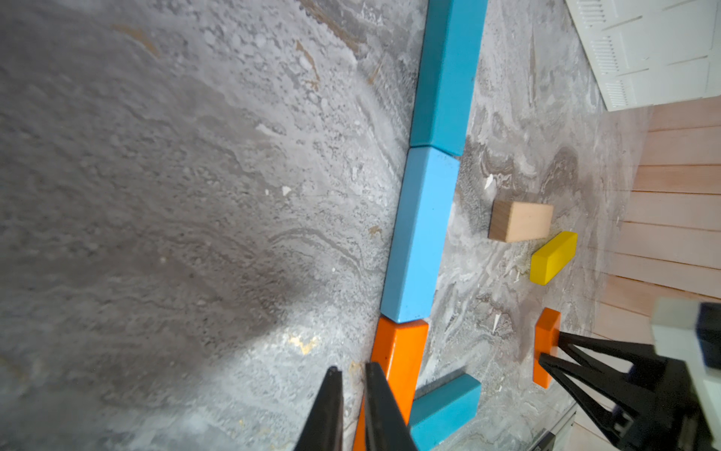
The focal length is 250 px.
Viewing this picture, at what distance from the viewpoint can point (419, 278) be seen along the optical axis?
0.139 meters

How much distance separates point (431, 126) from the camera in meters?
0.126

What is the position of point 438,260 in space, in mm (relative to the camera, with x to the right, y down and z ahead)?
(49, 16, 147)

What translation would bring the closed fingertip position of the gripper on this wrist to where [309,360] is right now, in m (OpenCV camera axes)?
(-0.022, 0.008, 0.027)

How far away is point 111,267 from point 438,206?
136mm

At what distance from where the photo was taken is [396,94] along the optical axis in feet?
0.413

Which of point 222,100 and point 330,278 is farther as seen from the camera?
point 330,278

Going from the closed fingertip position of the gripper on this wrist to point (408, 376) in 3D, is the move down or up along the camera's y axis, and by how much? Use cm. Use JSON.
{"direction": "down", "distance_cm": 3.0}

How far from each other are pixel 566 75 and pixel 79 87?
1.132 ft

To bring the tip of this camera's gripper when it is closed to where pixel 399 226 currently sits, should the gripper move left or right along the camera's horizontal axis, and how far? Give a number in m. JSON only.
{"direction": "right", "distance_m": 0.025}

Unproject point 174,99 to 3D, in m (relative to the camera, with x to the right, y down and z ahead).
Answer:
(-0.055, -0.037, 0.077)

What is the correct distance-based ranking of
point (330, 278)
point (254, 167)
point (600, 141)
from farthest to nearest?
1. point (600, 141)
2. point (330, 278)
3. point (254, 167)

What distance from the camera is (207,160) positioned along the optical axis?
0.084 meters

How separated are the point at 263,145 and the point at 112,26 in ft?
0.150

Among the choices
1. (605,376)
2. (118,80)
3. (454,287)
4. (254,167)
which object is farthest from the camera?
(605,376)

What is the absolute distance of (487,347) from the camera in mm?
241

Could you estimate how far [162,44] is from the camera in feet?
0.239

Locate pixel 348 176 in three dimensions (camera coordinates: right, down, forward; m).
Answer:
(-0.002, -0.024, 0.118)

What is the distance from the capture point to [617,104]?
318mm

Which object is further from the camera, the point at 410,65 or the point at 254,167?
the point at 410,65

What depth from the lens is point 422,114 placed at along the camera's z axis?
0.131m

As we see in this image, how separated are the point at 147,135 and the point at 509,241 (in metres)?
0.222

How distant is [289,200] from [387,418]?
7.7 centimetres

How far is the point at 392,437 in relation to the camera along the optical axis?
2.40 inches

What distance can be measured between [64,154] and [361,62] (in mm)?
105

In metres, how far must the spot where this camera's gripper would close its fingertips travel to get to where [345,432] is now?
0.078
